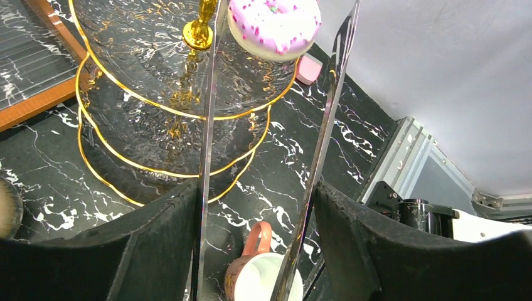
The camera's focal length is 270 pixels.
Question: In 3D, how far are the fingertips from the tan mug? Use inches.
Answer: 7.4 inches

Question: Q: how far are the fingertips from the pink donut? Use inches.
Answer: 4.4 inches

